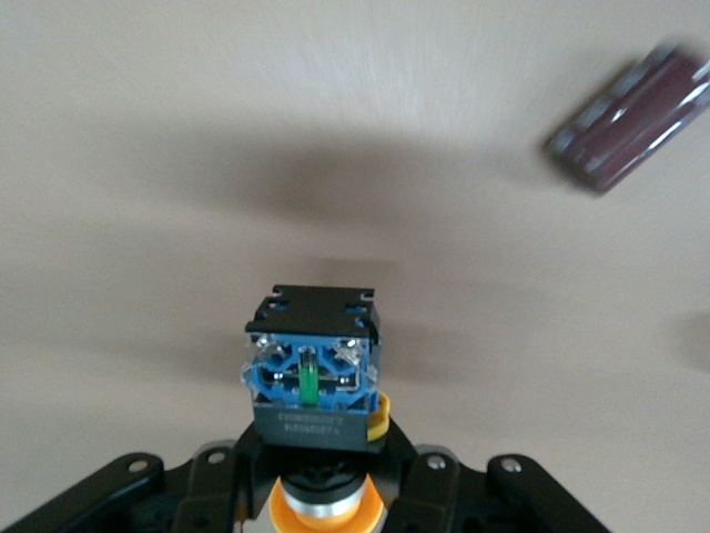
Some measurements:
1. Range to the spot at 430,140?
178 millimetres.
2. am i right that the spot at 509,375 is further from camera than the spot at 378,459
Yes.
3. Please tell me the depth of the spot at 629,294 as seen from the camera.
200 millimetres.
4. Range to the spot at 74,177?
184 millimetres.
5. Estimate the real-world distance between the spot at 170,219 and the spot at 509,375.
178 millimetres.
6. depth from camera for the spot at 170,219
189 millimetres.
7. Depth estimate for the spot at 394,139, please.
178 millimetres.
8. Measure how far the spot at 430,140 and the spot at 629,294 are from each other.
119 millimetres.
